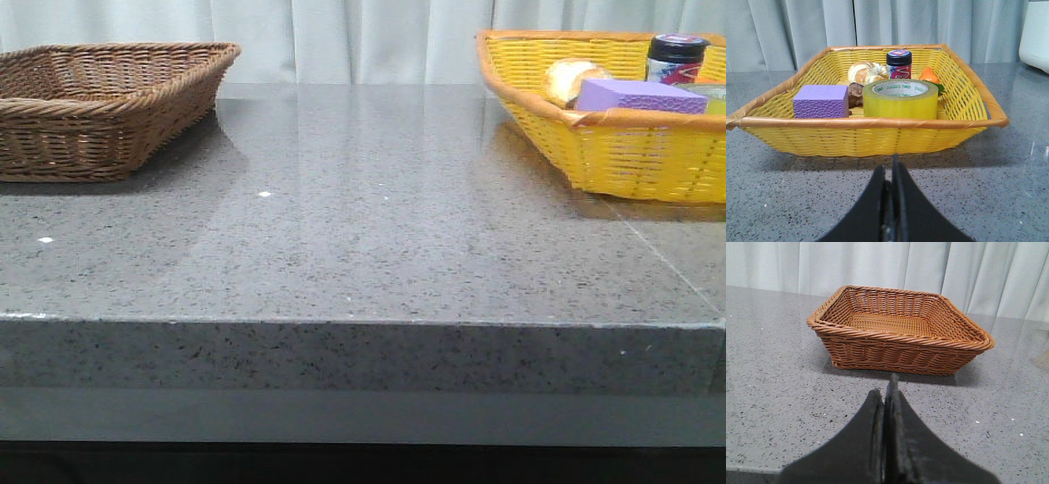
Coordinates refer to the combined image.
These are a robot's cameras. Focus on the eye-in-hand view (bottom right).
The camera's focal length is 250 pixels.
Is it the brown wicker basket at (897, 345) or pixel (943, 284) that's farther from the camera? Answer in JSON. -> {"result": "pixel (943, 284)"}
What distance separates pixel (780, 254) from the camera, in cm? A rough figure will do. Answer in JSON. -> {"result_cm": 71}
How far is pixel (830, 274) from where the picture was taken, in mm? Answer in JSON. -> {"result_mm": 742}
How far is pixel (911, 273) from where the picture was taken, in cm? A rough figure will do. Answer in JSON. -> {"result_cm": 74}
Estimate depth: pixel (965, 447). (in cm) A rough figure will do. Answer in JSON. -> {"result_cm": 23}
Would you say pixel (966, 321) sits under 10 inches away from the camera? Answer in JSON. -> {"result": false}
